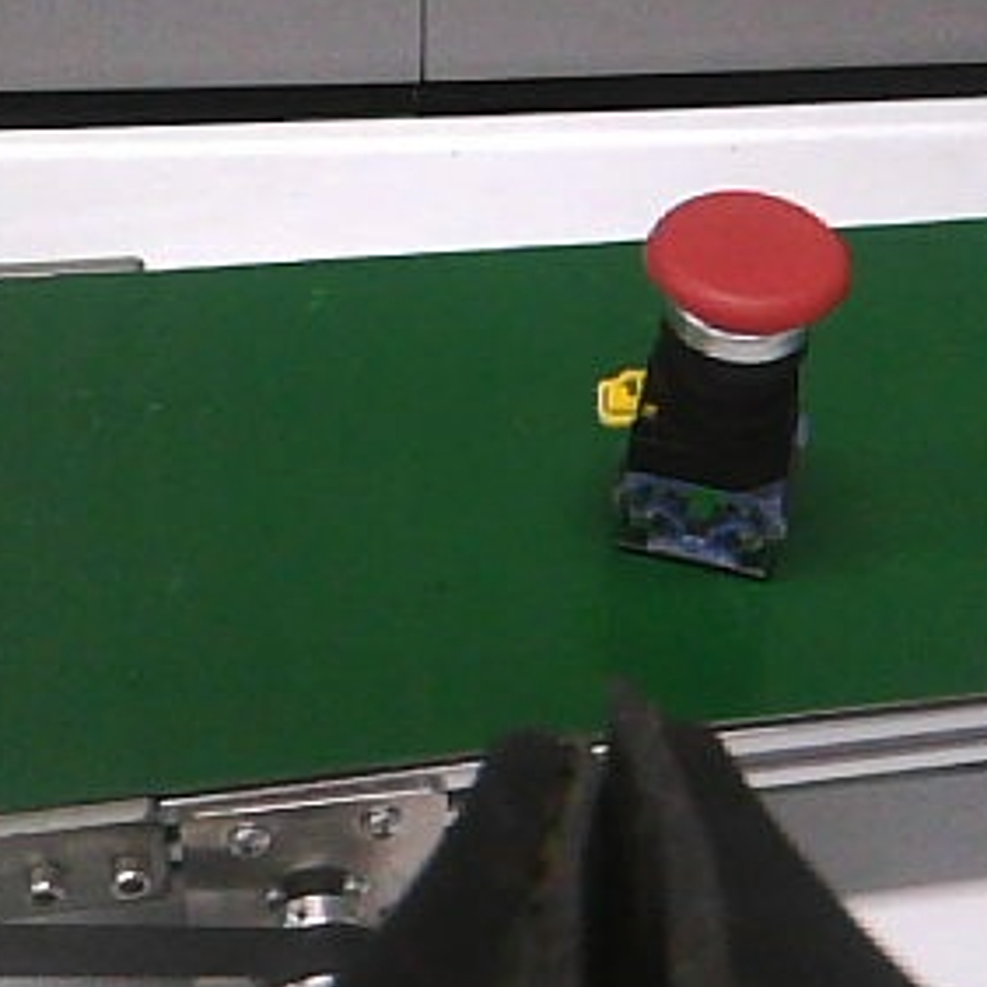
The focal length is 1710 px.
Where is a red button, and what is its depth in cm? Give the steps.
Location: (743, 260)
Endpoints: (649, 264), (848, 264)
Apparent size = 848 − 649 = 199 px
True size ≈ 3.7 cm
Distance from the camera = focal length × true size / apparent size = 1710 × 3.7 / 199 = 31.8 cm
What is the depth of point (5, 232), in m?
0.517
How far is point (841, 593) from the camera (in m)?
0.356
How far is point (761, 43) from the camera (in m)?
0.595
